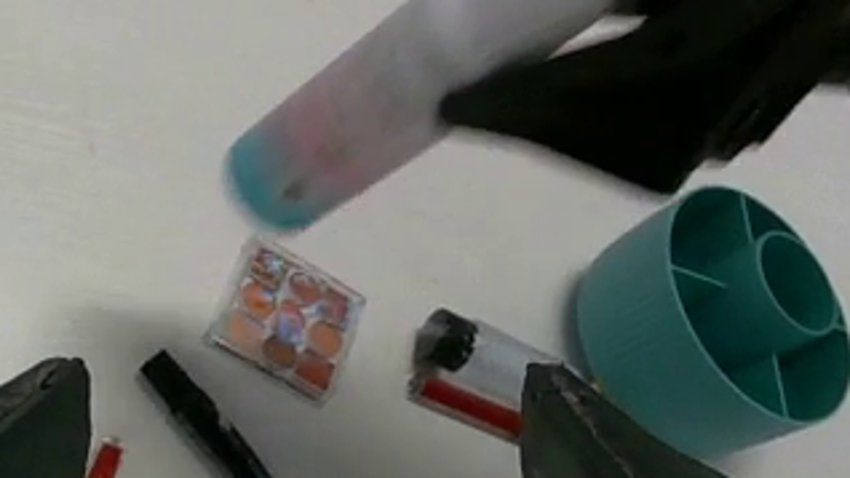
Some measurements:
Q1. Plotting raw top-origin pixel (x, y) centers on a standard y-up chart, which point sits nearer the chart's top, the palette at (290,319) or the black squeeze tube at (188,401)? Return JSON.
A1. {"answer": "the black squeeze tube"}

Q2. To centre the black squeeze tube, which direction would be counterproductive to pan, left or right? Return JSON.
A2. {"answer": "right"}

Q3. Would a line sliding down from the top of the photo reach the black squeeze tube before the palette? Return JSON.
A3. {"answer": "no"}

